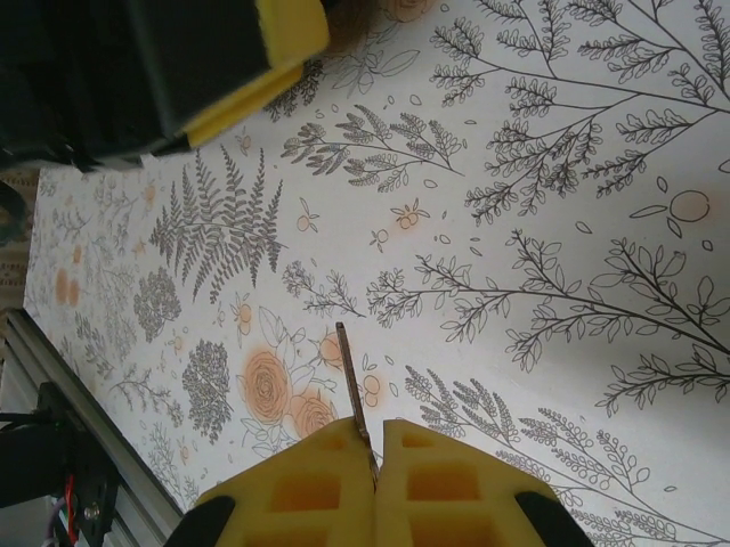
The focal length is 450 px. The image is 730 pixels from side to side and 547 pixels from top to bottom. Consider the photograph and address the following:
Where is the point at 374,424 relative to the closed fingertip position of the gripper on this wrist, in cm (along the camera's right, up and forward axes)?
(0.2, -2.9, 9.8)

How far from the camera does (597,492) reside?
0.134m

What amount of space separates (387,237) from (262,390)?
0.376 feet

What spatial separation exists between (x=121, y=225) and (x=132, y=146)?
0.283 m

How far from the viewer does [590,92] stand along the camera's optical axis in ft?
0.461

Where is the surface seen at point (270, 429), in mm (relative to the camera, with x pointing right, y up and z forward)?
(-52, -83, 236)

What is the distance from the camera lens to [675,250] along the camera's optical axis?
0.124 meters

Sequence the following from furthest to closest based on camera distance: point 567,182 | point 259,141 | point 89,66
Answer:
point 259,141, point 567,182, point 89,66

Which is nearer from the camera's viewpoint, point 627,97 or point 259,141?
point 627,97

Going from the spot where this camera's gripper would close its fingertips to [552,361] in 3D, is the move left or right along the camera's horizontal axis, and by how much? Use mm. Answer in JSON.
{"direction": "right", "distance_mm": 59}

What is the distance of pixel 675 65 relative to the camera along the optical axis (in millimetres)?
126

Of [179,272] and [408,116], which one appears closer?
[408,116]

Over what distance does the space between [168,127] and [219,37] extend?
0.096 feet

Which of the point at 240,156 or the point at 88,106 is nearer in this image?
the point at 88,106

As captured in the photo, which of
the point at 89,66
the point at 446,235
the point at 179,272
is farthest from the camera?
the point at 179,272

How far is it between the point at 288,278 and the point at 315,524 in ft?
0.587

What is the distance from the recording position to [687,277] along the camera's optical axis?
0.122 m

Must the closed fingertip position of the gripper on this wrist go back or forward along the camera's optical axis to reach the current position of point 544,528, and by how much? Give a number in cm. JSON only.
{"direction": "back", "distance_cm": 3.8}

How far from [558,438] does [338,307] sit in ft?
0.349

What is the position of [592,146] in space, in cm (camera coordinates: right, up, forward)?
(7.1, 4.0, 14.0)

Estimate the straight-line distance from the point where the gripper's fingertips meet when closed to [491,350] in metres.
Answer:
0.078

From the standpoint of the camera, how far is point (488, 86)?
0.536ft

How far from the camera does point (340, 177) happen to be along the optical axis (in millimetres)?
210

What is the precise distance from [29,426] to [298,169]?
14.88 inches

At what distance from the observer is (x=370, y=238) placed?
19.7cm

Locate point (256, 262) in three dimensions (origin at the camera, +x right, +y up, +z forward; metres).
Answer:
(-0.063, 0.006, 0.251)

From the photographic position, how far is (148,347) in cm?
33.4
